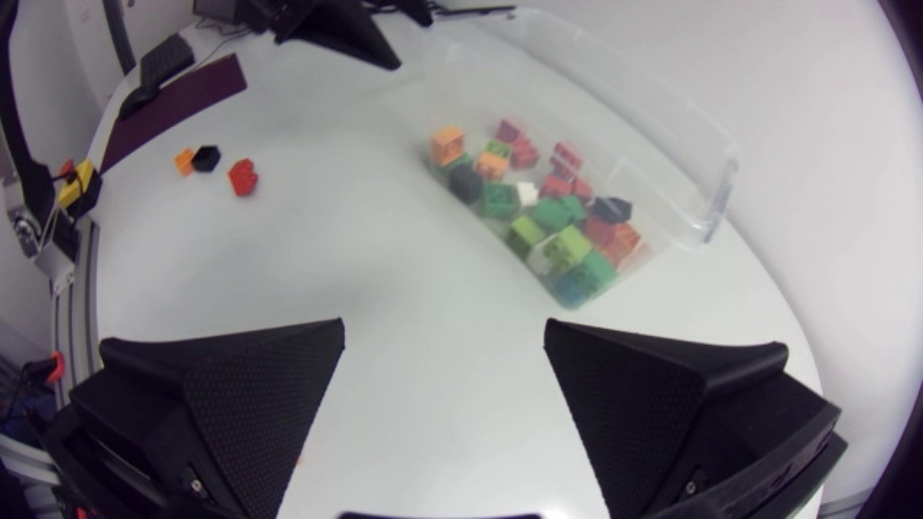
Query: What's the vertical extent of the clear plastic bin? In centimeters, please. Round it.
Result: It stands 18 centimeters high.
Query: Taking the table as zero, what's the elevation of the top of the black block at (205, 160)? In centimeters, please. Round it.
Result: It reaches 2 centimeters.
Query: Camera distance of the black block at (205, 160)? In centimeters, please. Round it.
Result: I'd say 33 centimeters.
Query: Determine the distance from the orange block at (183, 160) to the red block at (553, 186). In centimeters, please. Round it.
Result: My estimate is 46 centimeters.
